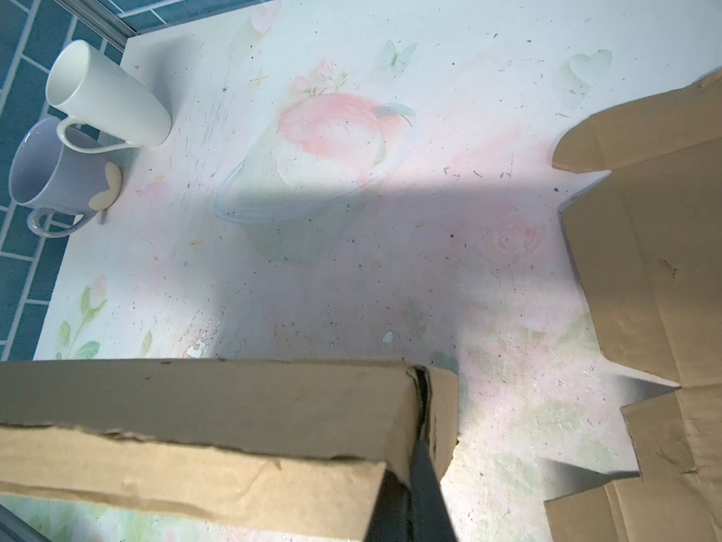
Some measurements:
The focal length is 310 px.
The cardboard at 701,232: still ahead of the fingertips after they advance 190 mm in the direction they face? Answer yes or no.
No.
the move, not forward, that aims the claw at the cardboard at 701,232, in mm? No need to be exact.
Right: 218 mm, up: 19 mm.
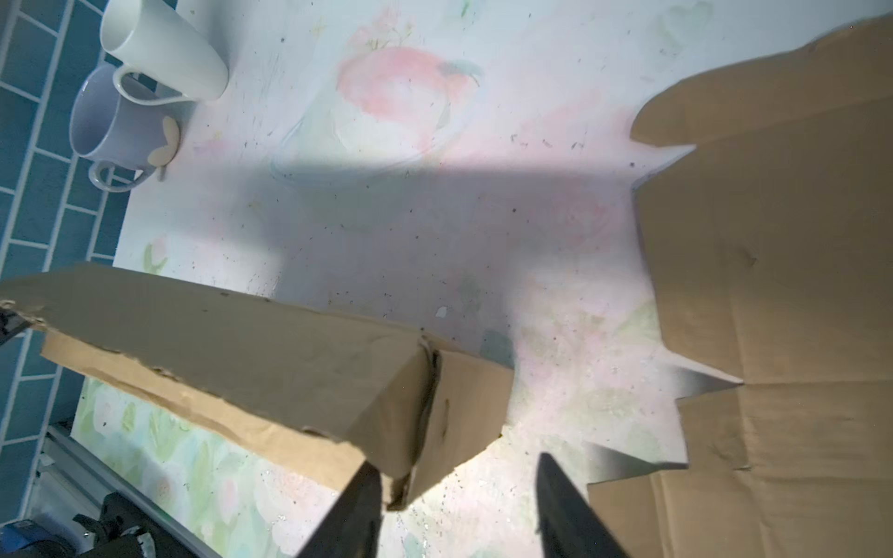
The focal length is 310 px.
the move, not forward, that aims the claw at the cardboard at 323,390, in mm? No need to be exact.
Left: 37 mm, up: 23 mm.
